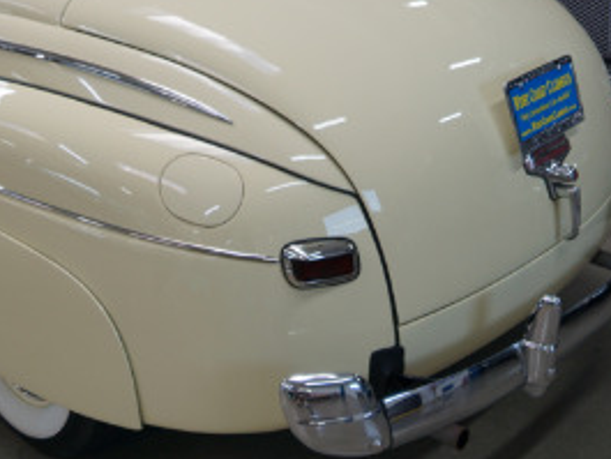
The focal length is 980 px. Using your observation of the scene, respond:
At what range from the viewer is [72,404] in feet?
6.57

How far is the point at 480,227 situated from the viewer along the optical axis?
2031mm

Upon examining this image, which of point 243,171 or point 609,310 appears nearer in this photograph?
point 243,171

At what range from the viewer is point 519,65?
2.20 metres

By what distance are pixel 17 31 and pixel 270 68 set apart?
2.03ft

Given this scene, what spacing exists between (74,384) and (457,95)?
0.98 metres

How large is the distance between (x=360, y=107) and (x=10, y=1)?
87 centimetres

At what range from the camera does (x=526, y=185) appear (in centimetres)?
213

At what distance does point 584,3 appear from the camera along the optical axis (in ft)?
14.1

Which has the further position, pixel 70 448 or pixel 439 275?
pixel 70 448

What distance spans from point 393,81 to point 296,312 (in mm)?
520

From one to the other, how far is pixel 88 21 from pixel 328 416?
0.95 meters

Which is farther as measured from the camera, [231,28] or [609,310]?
[609,310]

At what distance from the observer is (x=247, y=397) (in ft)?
6.06

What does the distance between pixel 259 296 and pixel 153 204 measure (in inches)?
9.9

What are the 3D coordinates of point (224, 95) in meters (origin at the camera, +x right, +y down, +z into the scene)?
(-0.15, -0.26, 1.84)

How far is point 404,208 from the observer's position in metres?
1.89

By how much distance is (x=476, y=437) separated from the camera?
8.48 feet

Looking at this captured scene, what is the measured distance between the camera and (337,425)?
5.82 feet

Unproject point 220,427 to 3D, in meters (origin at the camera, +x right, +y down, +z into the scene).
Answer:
(-0.16, 0.38, 1.89)

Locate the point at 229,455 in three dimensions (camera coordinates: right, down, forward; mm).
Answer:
(-194, 562, 2487)
